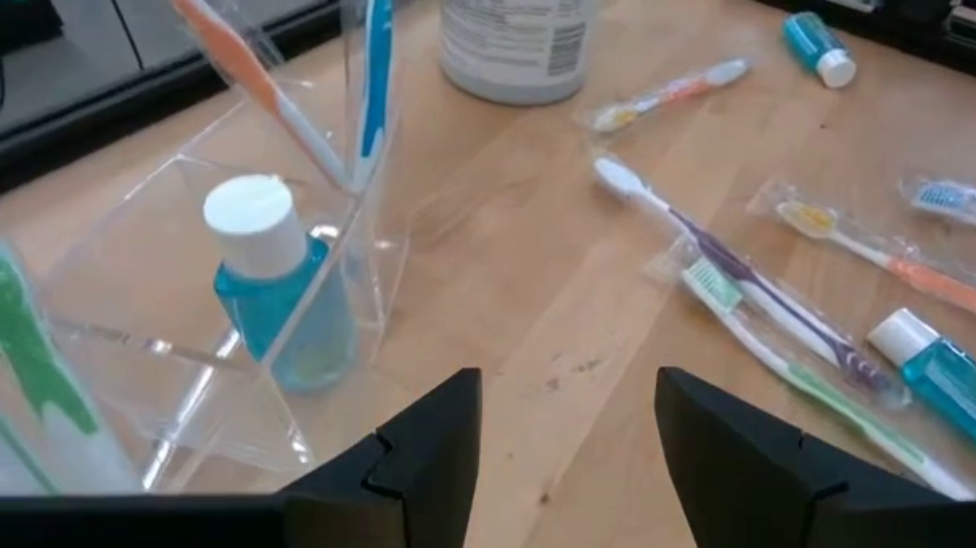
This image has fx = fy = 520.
Q1. Does the small teal bottle located at (967, 394) lie on the left-hand or right-hand side of the gripper?
A1. right

Q2. fingertips to the white cap located at (251, 217), full move in tool frame pls
A2. 0.083m left, 0.027m up, 0.043m forward

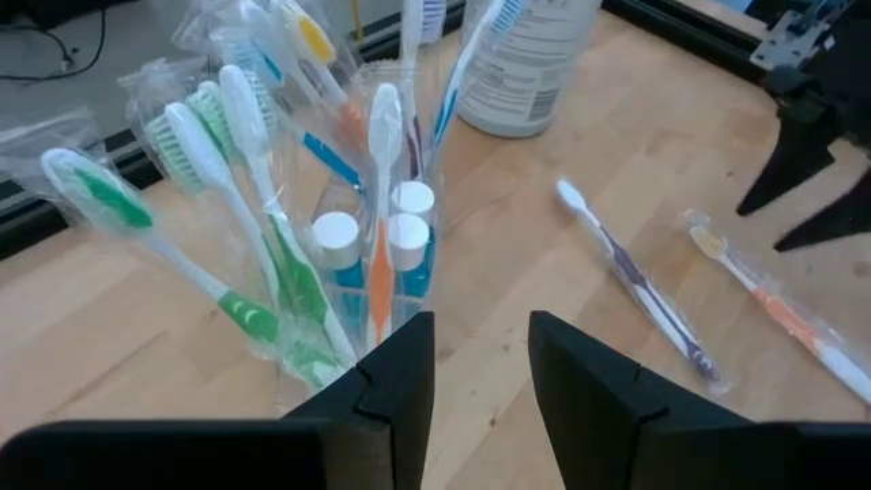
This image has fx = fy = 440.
Q3. Does the white lid located at (334, 229) lie on the left-hand or right-hand side of the gripper?
A3. left

